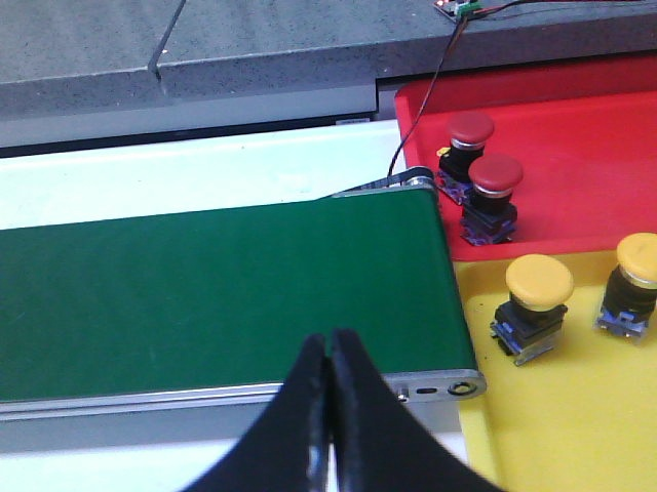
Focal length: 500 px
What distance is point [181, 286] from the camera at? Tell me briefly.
The range from the camera to point [181, 286] is 34.4 cm.
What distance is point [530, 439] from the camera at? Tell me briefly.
The range from the camera to point [530, 439] is 30.6 cm.
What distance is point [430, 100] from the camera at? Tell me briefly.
The range from the camera to point [430, 100] is 53.9 cm.
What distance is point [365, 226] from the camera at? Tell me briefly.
The range from the camera to point [365, 226] is 35.8 cm.
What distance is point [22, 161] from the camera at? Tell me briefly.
The range from the camera to point [22, 161] is 59.2 cm.
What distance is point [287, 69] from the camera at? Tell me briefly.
The range from the camera to point [287, 69] is 50.6 cm.
